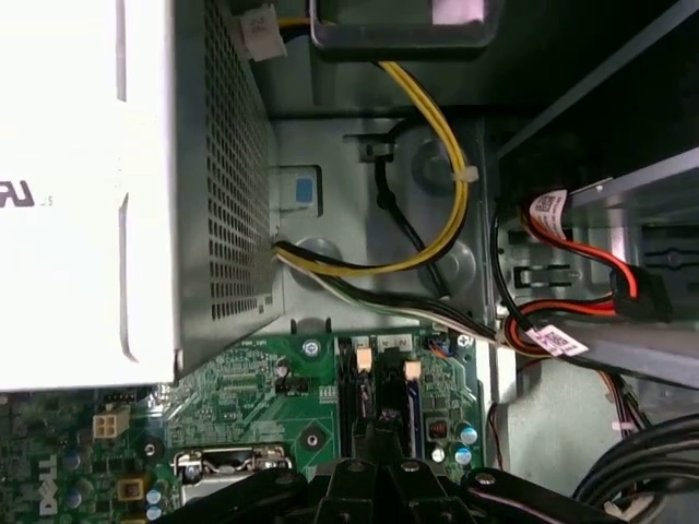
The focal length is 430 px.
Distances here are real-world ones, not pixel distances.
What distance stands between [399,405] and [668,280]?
6.08 inches

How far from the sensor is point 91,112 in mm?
65

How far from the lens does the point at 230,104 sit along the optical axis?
111mm

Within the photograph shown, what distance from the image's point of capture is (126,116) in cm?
6.5

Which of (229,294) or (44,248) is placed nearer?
(44,248)

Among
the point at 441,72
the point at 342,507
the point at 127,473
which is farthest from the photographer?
the point at 127,473

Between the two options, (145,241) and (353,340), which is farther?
(353,340)

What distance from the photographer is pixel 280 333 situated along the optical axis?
21.2 centimetres

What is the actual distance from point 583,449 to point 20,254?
0.848ft

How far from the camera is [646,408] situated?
0.546 feet

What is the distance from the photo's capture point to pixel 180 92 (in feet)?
0.231

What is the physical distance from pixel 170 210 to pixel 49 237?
0.060 ft

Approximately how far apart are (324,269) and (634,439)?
135 millimetres

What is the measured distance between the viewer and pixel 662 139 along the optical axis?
113mm

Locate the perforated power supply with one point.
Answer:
(143, 185)

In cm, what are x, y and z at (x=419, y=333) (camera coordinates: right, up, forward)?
(3.5, -3.2, 20.9)

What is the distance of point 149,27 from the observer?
0.066 metres

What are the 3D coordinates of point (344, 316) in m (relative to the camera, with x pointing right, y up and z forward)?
(-0.002, -0.024, 0.216)

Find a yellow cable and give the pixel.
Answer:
(446, 138)
